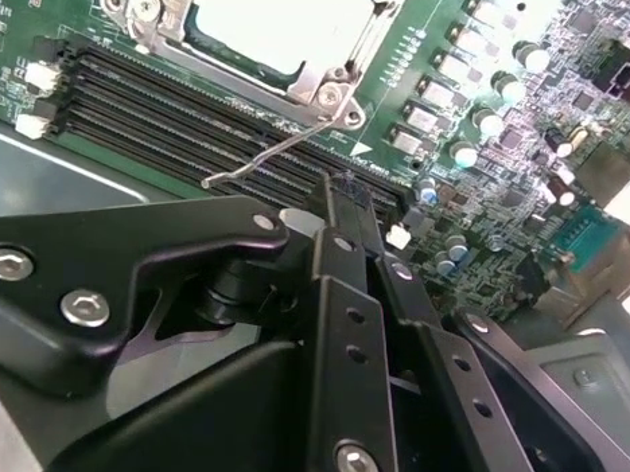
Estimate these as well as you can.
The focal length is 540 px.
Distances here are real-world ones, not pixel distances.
the spot at (366,67) distance from the spot at (424,381) - 5.0 inches
farther item, the spot at (424,381) vs the spot at (337,170) - The spot at (337,170)
estimated depth of the spot at (366,67) - 7.4 inches
